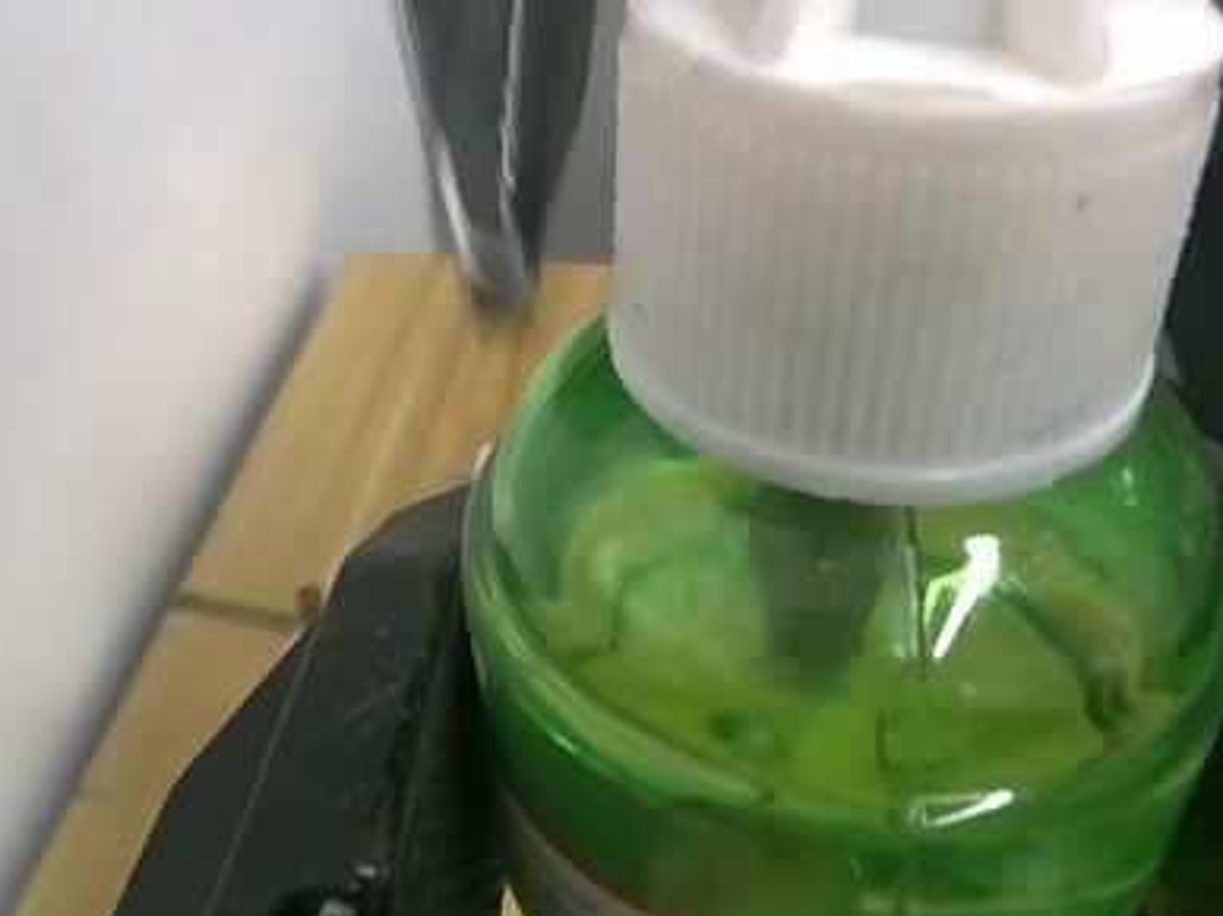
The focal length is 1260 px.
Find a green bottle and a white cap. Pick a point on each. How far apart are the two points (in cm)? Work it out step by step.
Green bottle: at (857, 579), depth ≈ 5.9 cm
White cap: at (927, 42), depth ≈ 5.4 cm
Gap across the image ≈ 2.4 cm
Depth gap = 5.9 - 5.4 = 0.5 cm
Total distance = √(gap across the image² + depth gap²) = √(2.4² + 0.5²) = 2.5 cm
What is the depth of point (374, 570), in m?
0.072
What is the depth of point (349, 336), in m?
0.547
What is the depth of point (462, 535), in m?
0.073
